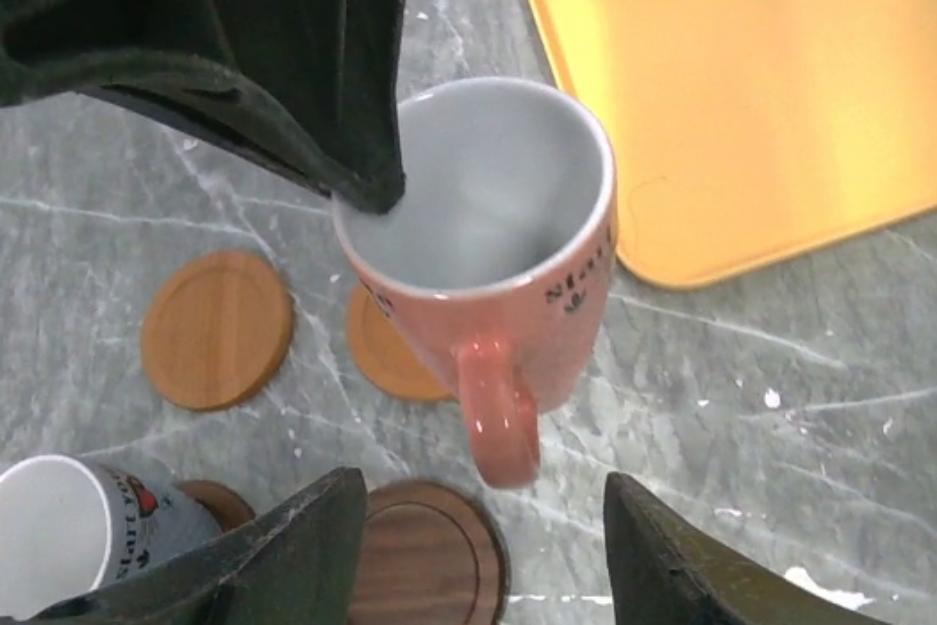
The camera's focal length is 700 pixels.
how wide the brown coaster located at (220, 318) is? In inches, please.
3.6 in.
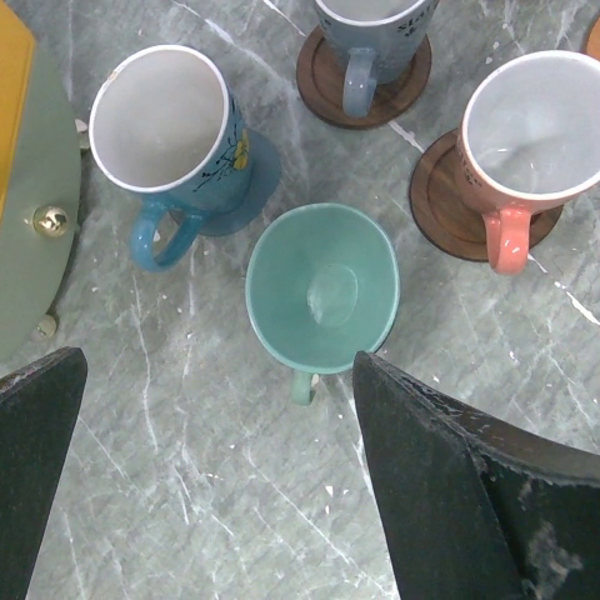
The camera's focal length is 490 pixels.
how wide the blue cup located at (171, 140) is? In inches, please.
3.1 in.
